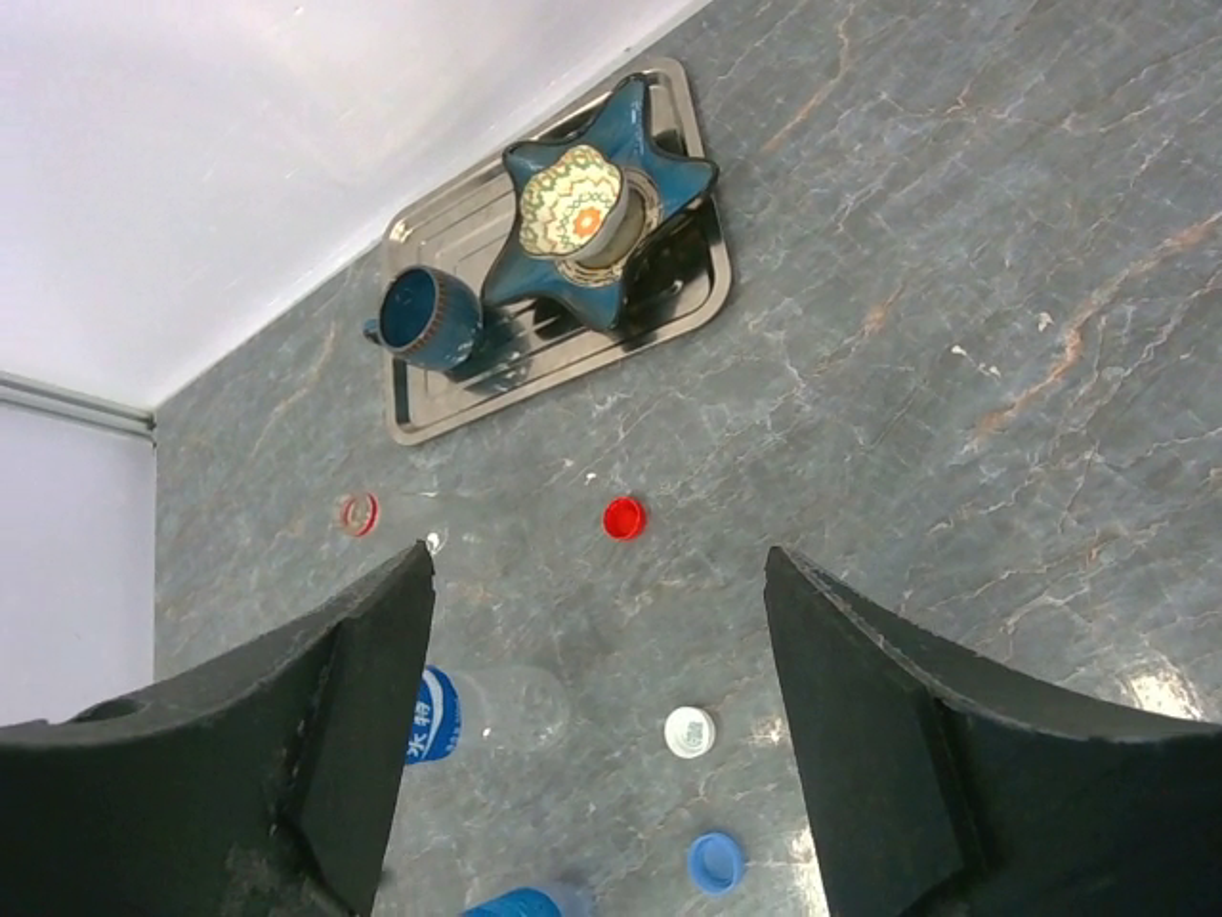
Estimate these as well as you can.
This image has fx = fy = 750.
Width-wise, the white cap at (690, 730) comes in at 3 cm.
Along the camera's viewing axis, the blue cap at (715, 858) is 45 cm out.
